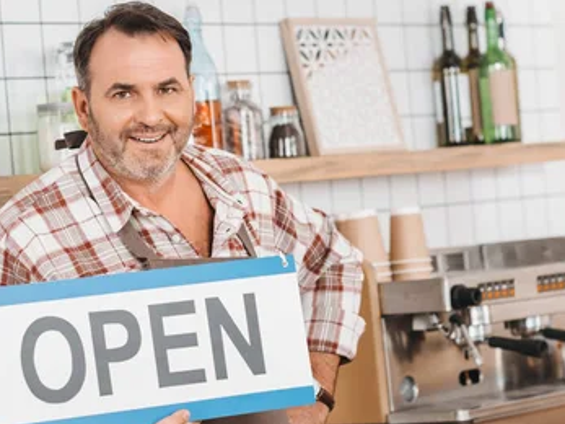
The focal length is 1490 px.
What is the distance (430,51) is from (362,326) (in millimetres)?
1360

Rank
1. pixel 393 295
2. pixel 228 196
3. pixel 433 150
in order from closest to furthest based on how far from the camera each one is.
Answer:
pixel 228 196
pixel 393 295
pixel 433 150

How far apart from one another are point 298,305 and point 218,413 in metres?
0.19

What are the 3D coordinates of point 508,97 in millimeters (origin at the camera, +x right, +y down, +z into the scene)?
(564, -286, 3731)

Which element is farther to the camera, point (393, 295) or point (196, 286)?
point (393, 295)

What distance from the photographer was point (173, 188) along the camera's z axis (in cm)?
235

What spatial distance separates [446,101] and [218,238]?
5.06ft

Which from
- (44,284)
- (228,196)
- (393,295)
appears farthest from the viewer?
(393,295)

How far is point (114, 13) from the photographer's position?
224 centimetres

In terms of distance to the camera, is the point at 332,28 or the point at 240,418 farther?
the point at 332,28

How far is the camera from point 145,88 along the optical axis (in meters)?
2.21

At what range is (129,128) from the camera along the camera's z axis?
2.21 metres

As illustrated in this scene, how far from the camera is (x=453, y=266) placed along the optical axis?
3.55 metres

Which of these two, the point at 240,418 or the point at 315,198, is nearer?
the point at 240,418

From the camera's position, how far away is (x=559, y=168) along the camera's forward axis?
4100 millimetres

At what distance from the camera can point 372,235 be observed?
10.6 ft

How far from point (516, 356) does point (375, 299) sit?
1.55 feet

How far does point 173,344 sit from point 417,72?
1.94 m

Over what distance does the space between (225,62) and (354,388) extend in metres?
0.81

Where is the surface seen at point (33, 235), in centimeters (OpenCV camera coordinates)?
(-37, 3, 218)

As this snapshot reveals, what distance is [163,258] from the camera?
2231 mm

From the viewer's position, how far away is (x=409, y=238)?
3.25 m

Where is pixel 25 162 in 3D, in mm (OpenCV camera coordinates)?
(-523, -101, 3017)
